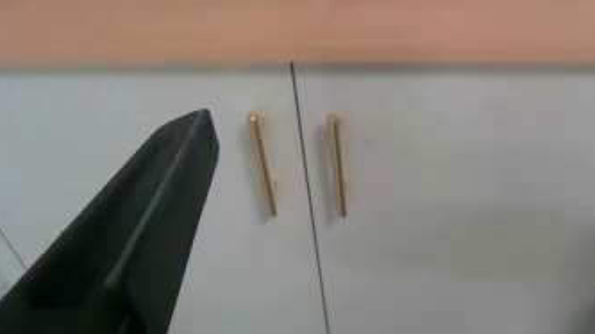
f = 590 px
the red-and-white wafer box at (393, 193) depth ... not in view
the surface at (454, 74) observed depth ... 54.1 centimeters
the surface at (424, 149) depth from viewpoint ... 61.8 centimeters
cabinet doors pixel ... (295, 200)
